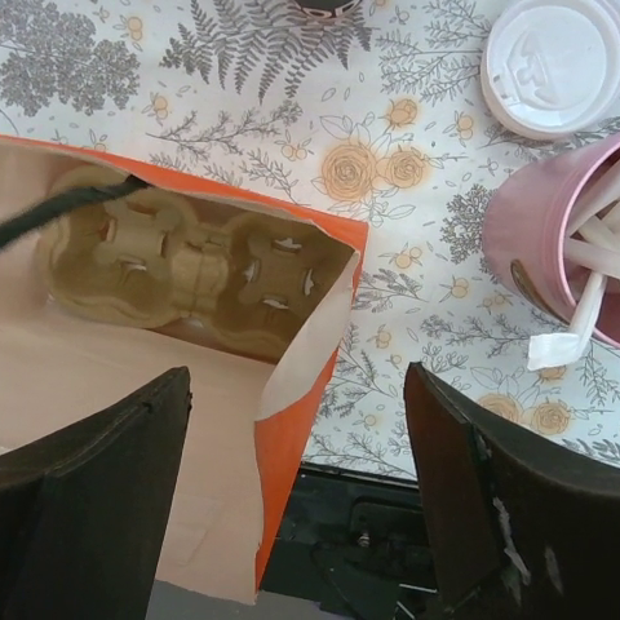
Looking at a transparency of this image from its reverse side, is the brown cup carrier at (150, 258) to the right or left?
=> Right
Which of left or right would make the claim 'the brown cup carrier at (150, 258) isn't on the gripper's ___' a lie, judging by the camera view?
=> Left
